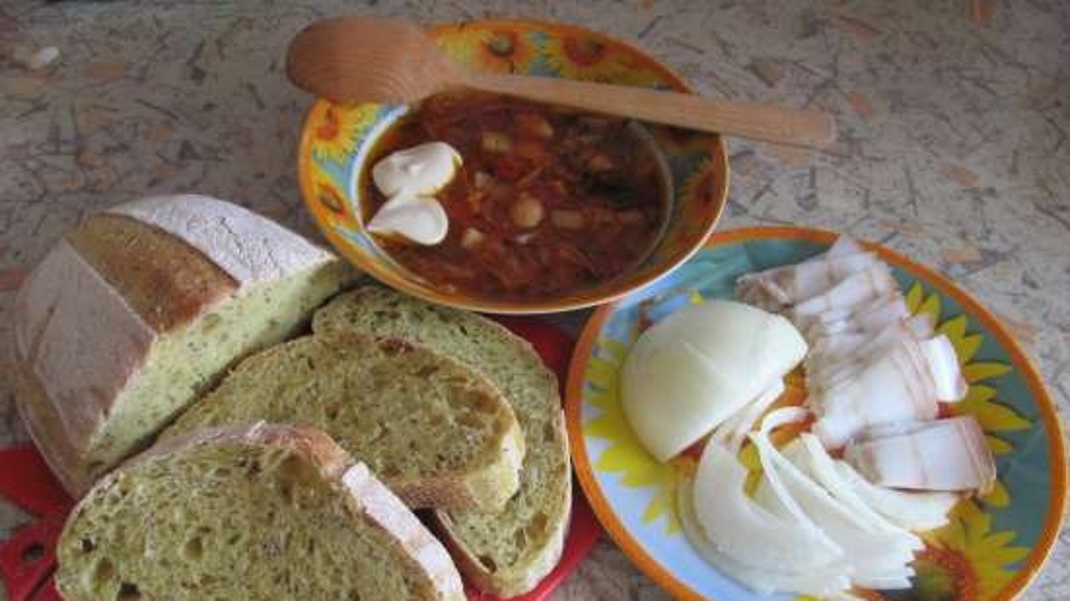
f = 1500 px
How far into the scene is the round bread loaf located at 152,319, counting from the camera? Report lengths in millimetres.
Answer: 604
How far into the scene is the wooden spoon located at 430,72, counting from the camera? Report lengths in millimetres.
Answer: 705
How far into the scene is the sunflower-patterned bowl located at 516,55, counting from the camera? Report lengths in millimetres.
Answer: 745
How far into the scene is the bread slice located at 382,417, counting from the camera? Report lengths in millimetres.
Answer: 628
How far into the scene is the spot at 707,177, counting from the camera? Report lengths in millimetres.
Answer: 691
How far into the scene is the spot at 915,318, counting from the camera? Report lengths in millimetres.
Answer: 690
